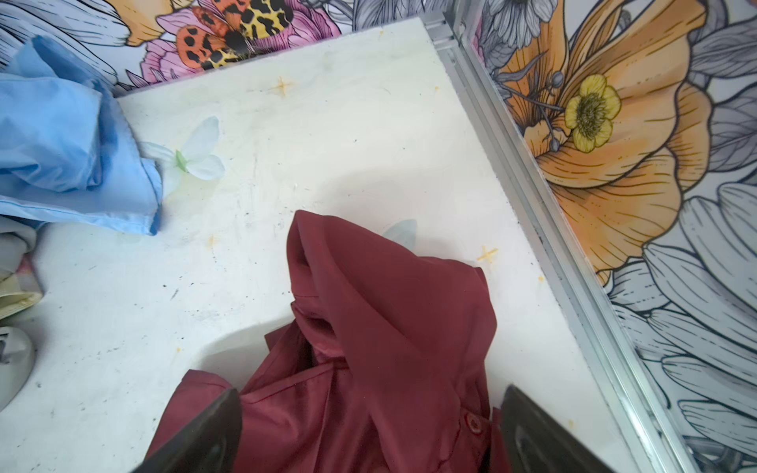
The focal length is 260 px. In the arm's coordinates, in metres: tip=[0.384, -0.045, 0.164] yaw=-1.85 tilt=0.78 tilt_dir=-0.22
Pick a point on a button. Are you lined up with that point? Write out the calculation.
Button: pixel (472, 421)
Where the gripper would land if lowered vertically: (373, 382)
Error right in the image ≈ 0.065 m
Error up in the image ≈ -0.029 m
Image right, in the arm's axes = (cos(yaw), sin(yaw)) = (cos(-1.85), sin(-1.85)) = (-0.276, -0.961)
Image up, in the arm's axes = (-sin(yaw), cos(yaw)) = (0.961, -0.276)
Move = error right · image right + error up · image up = 0.065 · (-0.276, -0.961) + (-0.029) · (0.961, -0.276) = (-0.046, -0.054) m
Goal = tip + move = (0.384, -0.045) + (-0.046, -0.054) = (0.338, -0.099) m
Distance to move = √((-0.046)² + (-0.054)²) = 0.071 m
Lined up (within 0.02 m)? 0.071 ≥ 0.02, so no
